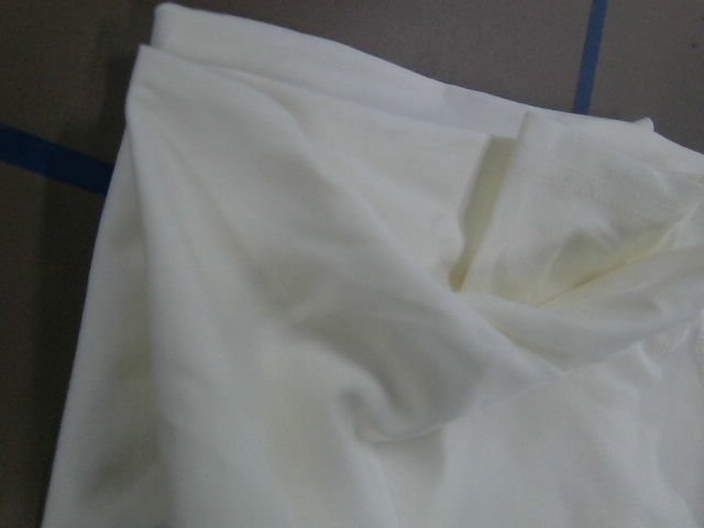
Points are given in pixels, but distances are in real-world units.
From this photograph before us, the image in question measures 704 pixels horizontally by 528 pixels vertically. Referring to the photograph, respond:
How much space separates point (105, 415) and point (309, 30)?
0.144 metres

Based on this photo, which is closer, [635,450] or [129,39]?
[129,39]

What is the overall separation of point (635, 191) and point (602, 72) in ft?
0.230

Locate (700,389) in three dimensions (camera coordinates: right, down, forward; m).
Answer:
(0.172, 0.061, 0.251)

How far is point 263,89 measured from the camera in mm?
161

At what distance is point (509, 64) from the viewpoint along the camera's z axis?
0.224 metres

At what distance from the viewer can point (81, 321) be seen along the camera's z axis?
0.469 feet

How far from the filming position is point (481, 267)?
19.6 cm

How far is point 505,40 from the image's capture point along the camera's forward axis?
22.4cm

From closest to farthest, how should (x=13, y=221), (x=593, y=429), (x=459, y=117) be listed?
(x=13, y=221)
(x=459, y=117)
(x=593, y=429)

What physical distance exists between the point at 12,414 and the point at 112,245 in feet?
0.174

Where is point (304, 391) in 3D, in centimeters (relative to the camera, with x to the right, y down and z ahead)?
(-1.5, 3.9, 15.9)

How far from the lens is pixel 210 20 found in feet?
0.535

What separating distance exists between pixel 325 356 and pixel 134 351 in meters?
0.056

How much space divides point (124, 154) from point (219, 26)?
2.08 inches

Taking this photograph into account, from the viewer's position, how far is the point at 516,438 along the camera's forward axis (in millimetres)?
206

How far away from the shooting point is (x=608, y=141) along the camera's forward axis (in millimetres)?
227

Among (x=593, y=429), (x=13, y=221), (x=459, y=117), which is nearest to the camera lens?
(x=13, y=221)

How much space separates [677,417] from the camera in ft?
0.803

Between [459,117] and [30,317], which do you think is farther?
[459,117]

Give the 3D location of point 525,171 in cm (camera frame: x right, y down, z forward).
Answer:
(6.9, -3.8, 20.4)

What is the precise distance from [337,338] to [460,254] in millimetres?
61

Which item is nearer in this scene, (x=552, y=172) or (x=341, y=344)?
(x=341, y=344)
